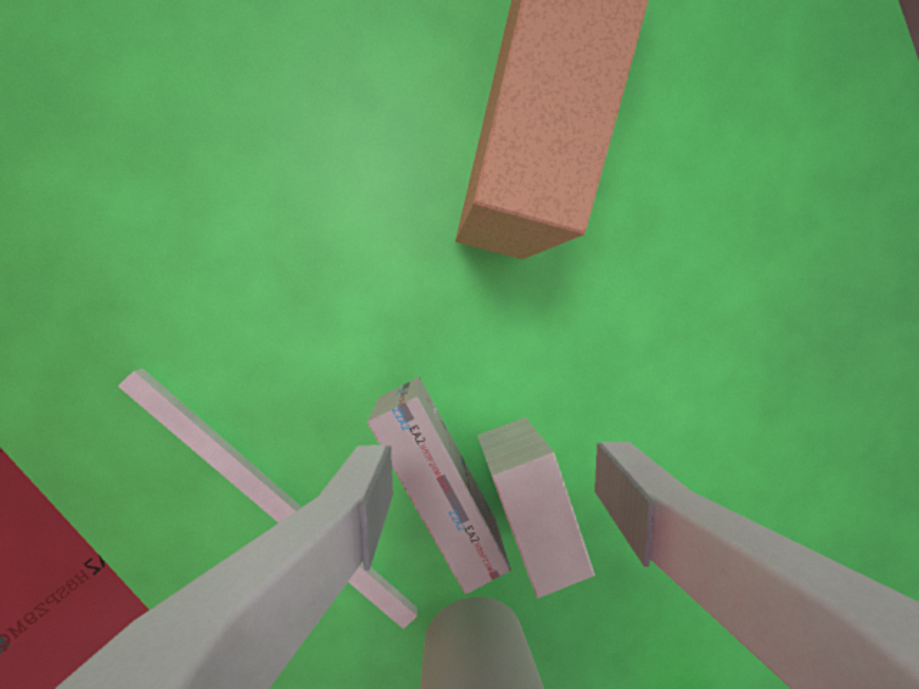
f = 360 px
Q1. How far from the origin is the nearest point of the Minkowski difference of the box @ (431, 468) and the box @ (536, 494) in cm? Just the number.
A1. 0.7

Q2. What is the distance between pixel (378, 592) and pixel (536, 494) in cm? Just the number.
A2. 11.4

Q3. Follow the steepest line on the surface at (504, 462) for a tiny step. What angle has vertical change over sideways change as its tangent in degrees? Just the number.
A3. 89

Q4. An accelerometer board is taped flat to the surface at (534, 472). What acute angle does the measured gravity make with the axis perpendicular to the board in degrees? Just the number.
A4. 0

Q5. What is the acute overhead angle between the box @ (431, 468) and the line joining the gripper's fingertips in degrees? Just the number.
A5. 64

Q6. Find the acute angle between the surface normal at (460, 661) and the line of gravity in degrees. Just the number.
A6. 86

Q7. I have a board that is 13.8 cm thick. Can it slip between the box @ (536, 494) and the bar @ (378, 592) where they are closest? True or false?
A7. False

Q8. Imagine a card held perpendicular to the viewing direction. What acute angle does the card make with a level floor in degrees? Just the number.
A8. 9

